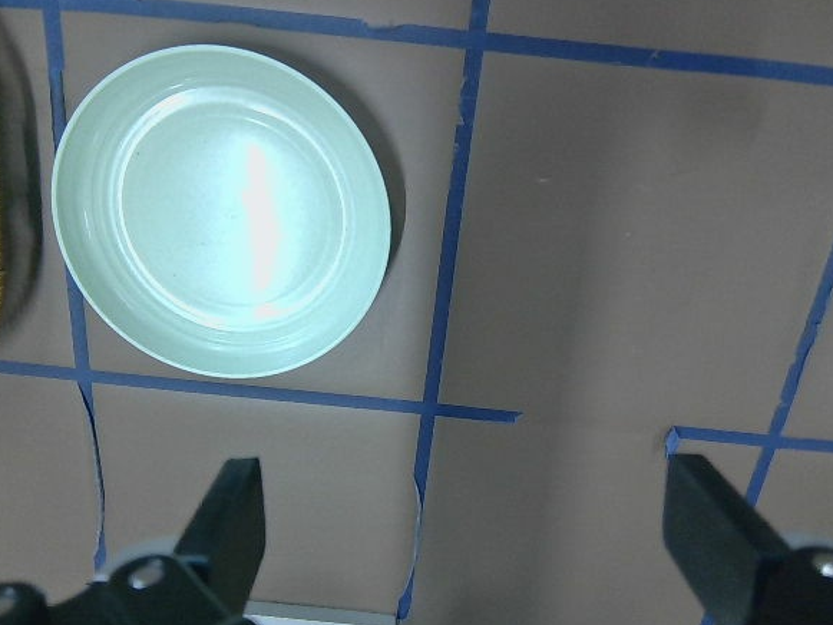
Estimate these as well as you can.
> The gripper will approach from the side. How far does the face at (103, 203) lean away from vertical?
~70 deg
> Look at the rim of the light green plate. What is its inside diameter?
~18 centimetres
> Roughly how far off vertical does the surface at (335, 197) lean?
~76 deg
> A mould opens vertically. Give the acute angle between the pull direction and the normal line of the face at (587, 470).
~0 deg
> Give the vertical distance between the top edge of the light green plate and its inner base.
~2 centimetres
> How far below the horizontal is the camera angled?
~67 deg
